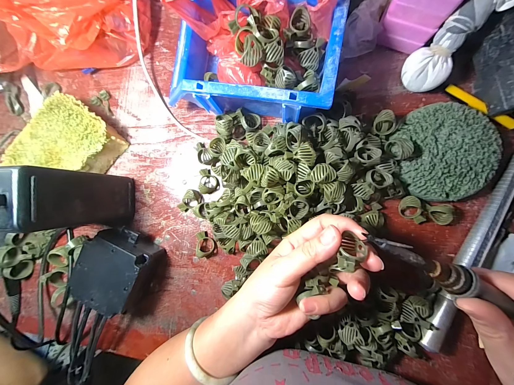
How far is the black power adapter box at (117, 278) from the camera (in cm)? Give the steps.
Opposite edges: (136, 232), (94, 311)
Actual size ≈ 11.1 cm
Size in the image = √((136 − 94)² + (311 − 232)²) = 89 px
Focal length ≈ 220 px
Depth = focal length × actual size / size in the image = 220 × 11.1 / 89 = 27.4 cm
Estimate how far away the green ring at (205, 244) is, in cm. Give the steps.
Opposite edges: (205, 231), (205, 258)
Actual size ≈ 3.4 cm
Size in the image = 258 − 231 = 27 px
Depth = focal length × actual size / size in the image = 220 × 3.4 / 27 = 27.7 cm
